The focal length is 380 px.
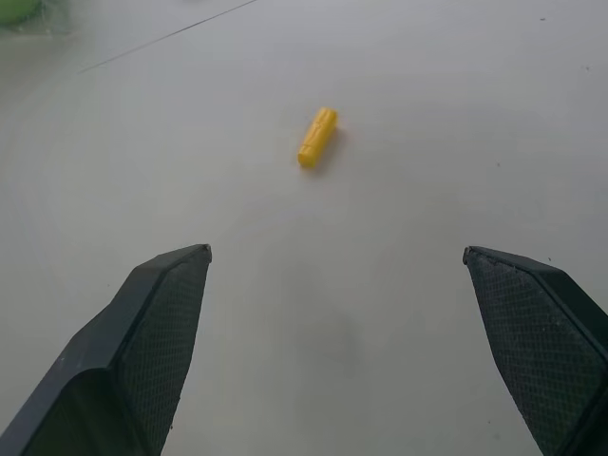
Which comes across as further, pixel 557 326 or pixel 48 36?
pixel 48 36

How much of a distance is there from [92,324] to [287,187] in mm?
136

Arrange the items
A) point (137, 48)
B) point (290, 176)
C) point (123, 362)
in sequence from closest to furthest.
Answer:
point (123, 362)
point (290, 176)
point (137, 48)

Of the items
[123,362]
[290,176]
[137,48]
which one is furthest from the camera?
[137,48]

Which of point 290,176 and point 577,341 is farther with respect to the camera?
point 290,176

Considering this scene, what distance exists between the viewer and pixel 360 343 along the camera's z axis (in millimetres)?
133

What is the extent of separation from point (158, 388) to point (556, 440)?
0.233ft

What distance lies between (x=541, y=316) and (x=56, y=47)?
1.092ft

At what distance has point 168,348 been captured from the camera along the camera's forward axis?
0.072m

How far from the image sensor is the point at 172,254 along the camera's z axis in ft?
0.292

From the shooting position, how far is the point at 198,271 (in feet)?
0.303

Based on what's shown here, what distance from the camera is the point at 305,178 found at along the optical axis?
192mm

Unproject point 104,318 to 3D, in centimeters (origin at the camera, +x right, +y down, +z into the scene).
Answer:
(-3.3, 1.5, 6.2)

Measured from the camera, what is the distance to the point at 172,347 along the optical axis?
74 mm

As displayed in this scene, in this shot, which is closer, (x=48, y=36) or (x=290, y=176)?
(x=290, y=176)

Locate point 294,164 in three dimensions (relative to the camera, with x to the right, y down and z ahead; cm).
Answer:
(-0.5, -3.4, 19.7)

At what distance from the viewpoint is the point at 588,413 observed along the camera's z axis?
6.1cm

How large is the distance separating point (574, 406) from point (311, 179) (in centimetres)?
14.7

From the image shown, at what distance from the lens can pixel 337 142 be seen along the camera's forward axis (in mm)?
202

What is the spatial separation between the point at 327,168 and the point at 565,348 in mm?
144

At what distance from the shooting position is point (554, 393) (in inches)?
2.58

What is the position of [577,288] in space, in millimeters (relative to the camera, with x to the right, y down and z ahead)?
(52, 11, 70)

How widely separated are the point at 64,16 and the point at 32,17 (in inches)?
0.78
